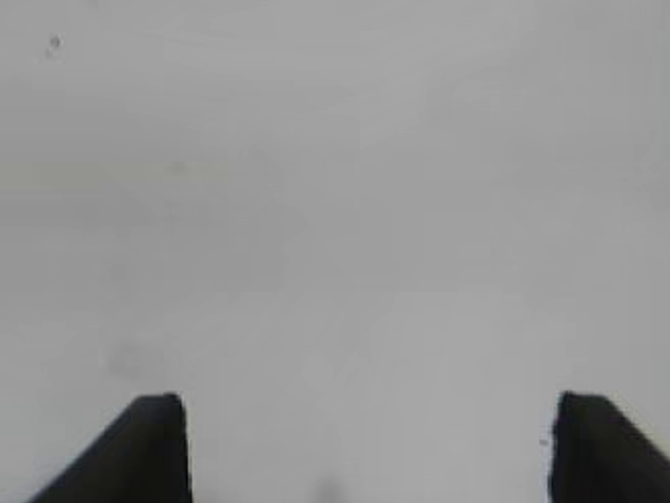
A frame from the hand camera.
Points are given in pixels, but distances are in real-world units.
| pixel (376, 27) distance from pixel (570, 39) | 2.6 in |
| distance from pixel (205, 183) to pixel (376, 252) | 2.3 in |
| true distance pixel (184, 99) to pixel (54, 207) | 2.1 in |
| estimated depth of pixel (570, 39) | 13.7 in |
